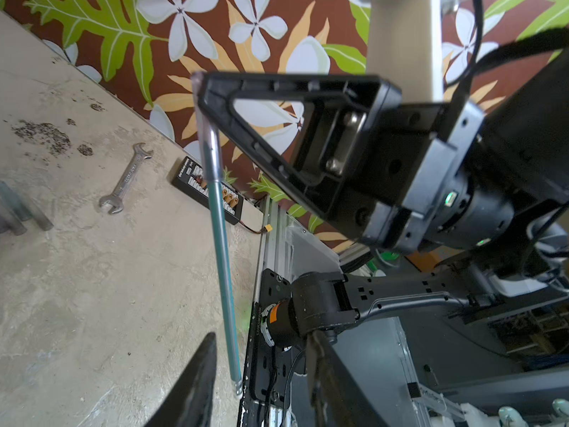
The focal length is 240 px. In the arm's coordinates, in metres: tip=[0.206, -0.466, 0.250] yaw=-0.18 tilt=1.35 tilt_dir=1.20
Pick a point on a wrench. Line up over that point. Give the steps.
Wrench: pixel (141, 154)
Spot straight below the gripper: (99, 423)
Error right in the picture ~ -0.086 m (as if seen from straight overhead; perspective puts the point's pixel right of the landing spot)
Error up in the picture ~ 0.323 m
Picture right, in the arm's axes = (cos(yaw), sin(yaw)) = (cos(-0.18), sin(-0.18)) = (0.984, -0.179)
Picture up, in the arm's axes = (-sin(yaw), cos(yaw)) = (0.179, 0.984)
Move = error right * picture right + error up * picture up = -0.086 * (0.984, -0.179) + 0.323 * (0.179, 0.984) = (-0.027, 0.333) m
New position = tip + move = (0.206, -0.466) + (-0.027, 0.333) = (0.179, -0.133) m
Distance to move = sqrt((-0.027)**2 + 0.333**2) = 0.334 m
Already lined up (within 0.02 m)? 0.334 >= 0.02, so no
